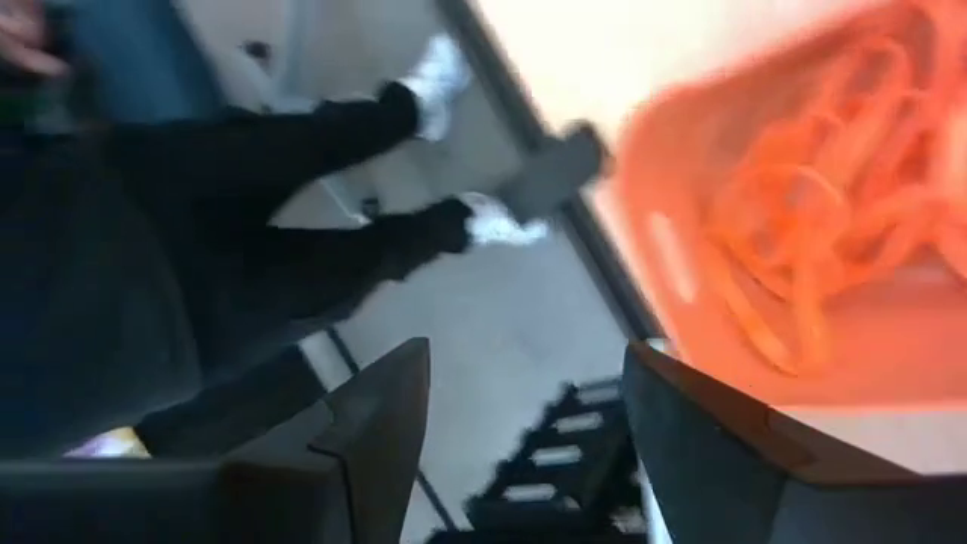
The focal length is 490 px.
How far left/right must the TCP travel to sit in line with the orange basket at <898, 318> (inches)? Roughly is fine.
right by 5
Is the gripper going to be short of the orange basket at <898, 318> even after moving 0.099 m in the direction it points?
no
